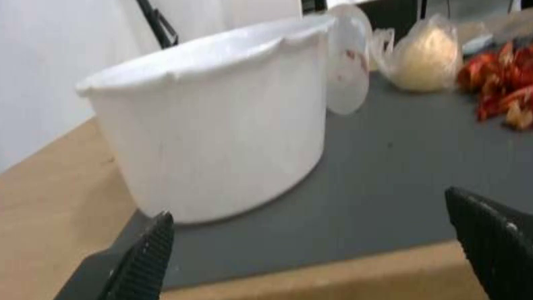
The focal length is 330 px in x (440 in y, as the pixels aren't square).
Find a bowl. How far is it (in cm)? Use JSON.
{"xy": [218, 118], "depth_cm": 22.0}
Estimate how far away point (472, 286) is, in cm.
17.5
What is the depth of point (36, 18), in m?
0.807
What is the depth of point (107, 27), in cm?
80.4
